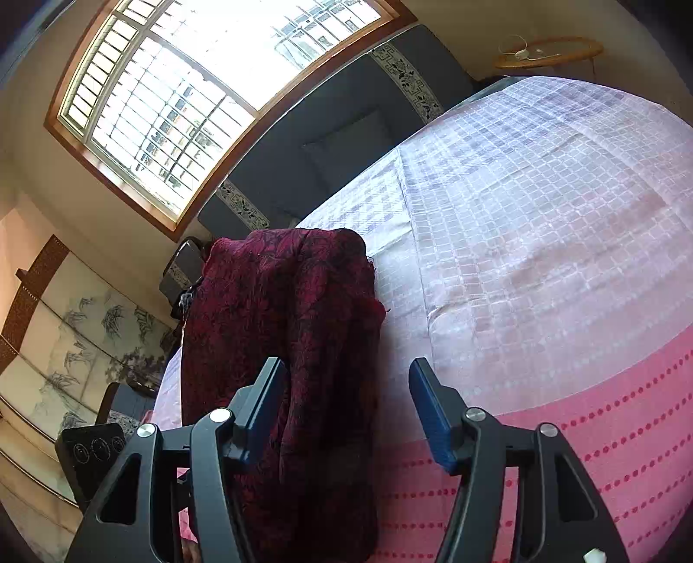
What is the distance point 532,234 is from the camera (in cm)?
14.7

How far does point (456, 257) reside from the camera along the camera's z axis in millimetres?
182

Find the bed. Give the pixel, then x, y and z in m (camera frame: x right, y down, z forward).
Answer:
(542, 225), at (0.138, -0.047, 0.144)

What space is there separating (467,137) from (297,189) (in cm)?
103.5

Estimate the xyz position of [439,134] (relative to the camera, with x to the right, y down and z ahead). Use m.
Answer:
(0.137, -0.227, 0.317)

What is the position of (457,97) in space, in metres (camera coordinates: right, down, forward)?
(0.483, -0.835, 0.839)

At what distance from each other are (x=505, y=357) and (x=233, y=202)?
1410 millimetres

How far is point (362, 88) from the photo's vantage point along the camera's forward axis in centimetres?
87.8

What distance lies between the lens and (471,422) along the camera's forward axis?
0.223ft

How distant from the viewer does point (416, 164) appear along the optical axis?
12.25 inches

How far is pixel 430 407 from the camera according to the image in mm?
84

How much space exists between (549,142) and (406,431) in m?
0.273

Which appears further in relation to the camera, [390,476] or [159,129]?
[159,129]

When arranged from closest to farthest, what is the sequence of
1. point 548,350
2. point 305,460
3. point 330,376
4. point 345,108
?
1. point 548,350
2. point 305,460
3. point 330,376
4. point 345,108

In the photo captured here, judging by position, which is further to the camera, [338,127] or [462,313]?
[338,127]

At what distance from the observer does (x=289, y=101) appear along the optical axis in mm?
1052

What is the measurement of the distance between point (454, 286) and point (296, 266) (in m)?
0.113

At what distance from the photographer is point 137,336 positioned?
1.610m
